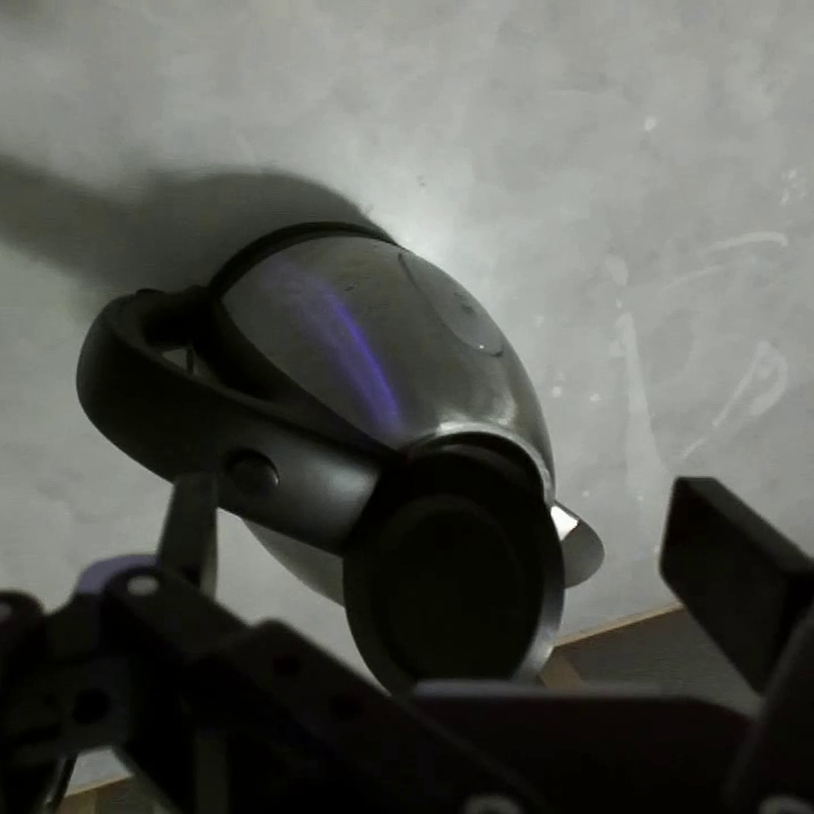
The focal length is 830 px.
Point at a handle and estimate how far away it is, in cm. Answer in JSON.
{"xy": [187, 425], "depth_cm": 27.1}
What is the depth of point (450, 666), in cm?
26.5
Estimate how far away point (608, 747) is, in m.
0.09
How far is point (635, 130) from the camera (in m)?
0.49
